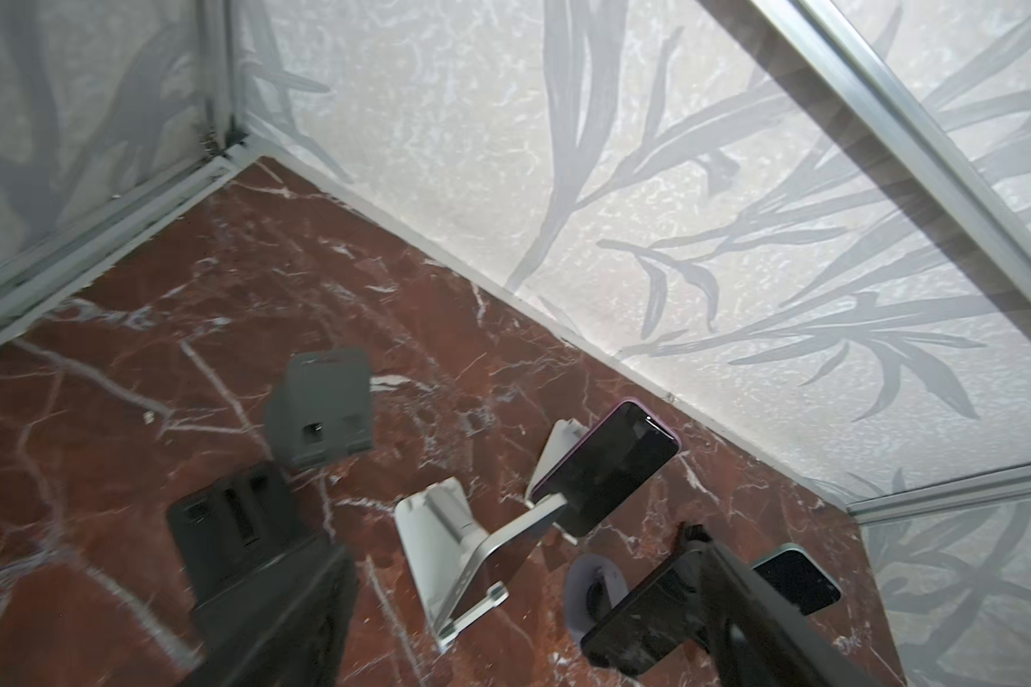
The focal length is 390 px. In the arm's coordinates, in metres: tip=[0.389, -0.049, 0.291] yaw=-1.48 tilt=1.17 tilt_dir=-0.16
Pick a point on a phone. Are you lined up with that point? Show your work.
Phone: at (624, 449)
Where the gripper would land if it went straight down: (334, 629)
Gap right in the picture ≈ 0.200 m
Gap up in the picture ≈ 0.125 m
Picture right, in the arm's axes = (cos(yaw), sin(yaw)) = (cos(-1.48), sin(-1.48)) = (0.091, -0.996)
Picture up, in the arm's axes = (-sin(yaw), cos(yaw)) = (0.996, 0.091)
Move = gap right · picture right + gap up · picture up = 0.200 · (0.091, -0.996) + 0.125 · (0.996, 0.091) = (0.143, -0.188) m
Target = tip + move = (0.389, -0.049) + (0.143, -0.188) = (0.532, -0.237) m
Distance to move = √(0.143² + (-0.188)²) = 0.236 m
Lined up (within 0.02 m)? 0.236 ≥ 0.02, so no
